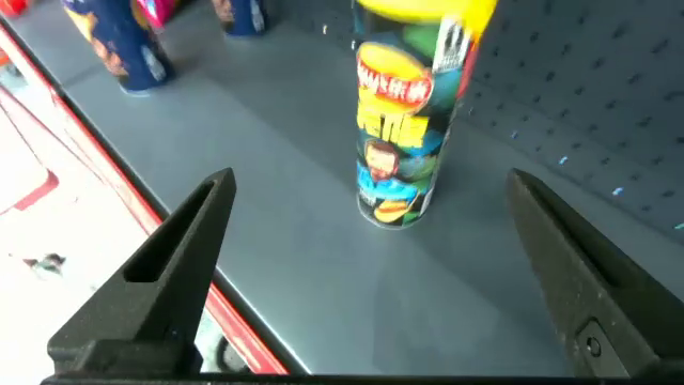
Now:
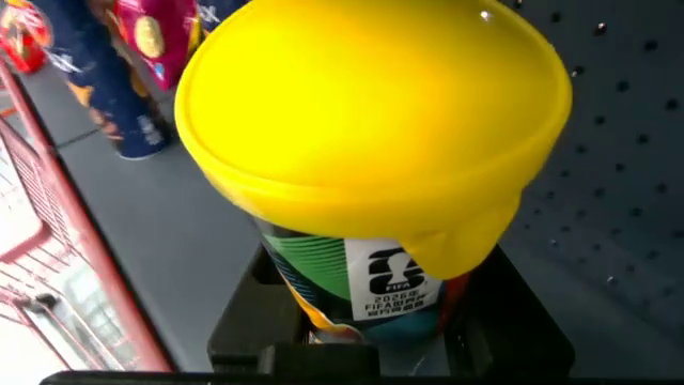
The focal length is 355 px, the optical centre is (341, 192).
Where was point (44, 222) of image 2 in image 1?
[50, 172]
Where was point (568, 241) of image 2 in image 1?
[555, 140]
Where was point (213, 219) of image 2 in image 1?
[225, 144]
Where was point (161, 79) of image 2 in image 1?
[154, 16]
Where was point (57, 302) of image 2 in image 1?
[64, 260]
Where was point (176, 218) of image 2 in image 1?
[190, 144]
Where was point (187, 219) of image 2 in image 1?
[200, 145]
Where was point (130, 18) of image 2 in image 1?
out of view
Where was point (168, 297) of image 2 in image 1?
hidden
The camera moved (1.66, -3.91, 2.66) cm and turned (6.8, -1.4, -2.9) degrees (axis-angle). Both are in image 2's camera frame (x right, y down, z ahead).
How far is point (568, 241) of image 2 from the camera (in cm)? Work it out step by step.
Match in image 1: (555, 140)
Lens distortion: small
With the camera's turn undone = (555, 140) rotated by (-6.8, 1.4, 2.9) degrees = (566, 193)
Parallax in y = 193 − 241 = -48 px
Pixels from centre = 193 − 192 = 1 px
Depth = (focal length × move down − pixels from centre × move ahead) / parallax = (355 × (-3.91) − 1 × 2.66) / (-48) = (-1388.05 − 2.66) / (-48) = -1390.71 / (-48) = 29.0 cm
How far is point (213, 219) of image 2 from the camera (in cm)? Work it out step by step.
Match in image 1: (225, 144)
Lens distortion: small
With the camera's turn undone = (225, 144) rotated by (-6.8, 1.4, 2.9) degrees = (237, 181)
Parallax in y = 181 − 219 = -38 px
Pixels from centre = 181 − 192 = -11 px
Depth = (focal length × move down − pixels from centre × move ahead) / parallax = (355 × (-3.91) − (-11) × 2.66) / (-38) = (-1388.05 − (-29.26)) / (-38) = -1358.79 / (-38) = 35.8 cm
